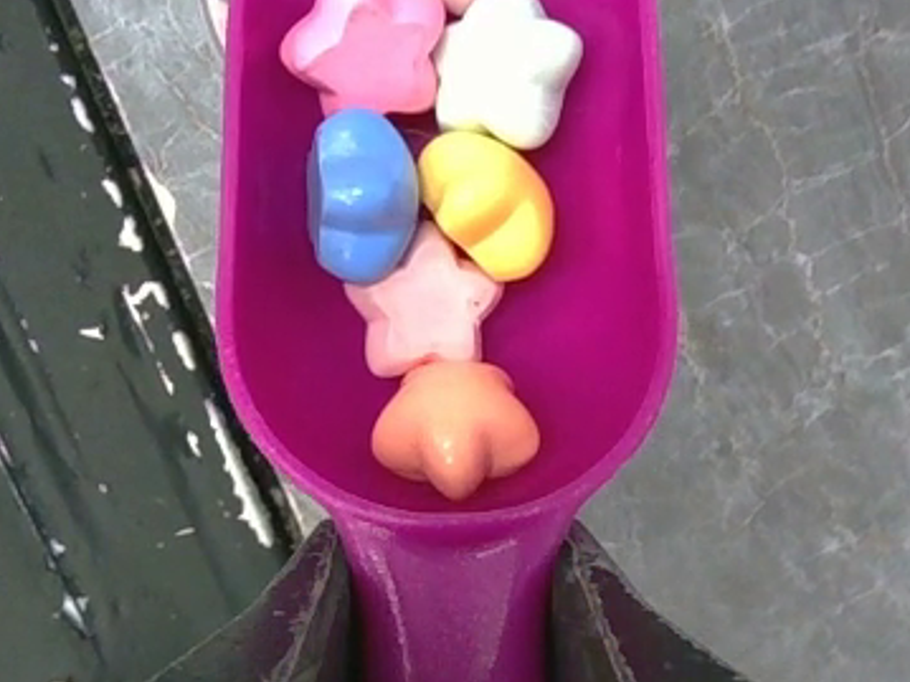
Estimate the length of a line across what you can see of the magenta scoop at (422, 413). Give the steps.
True size ≈ 5.0 cm
Opposite edges: (239, 413), (655, 413)
Apparent size = 655 - 239 = 416 px
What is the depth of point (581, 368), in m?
0.15
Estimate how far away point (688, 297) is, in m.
0.31
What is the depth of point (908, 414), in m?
0.32
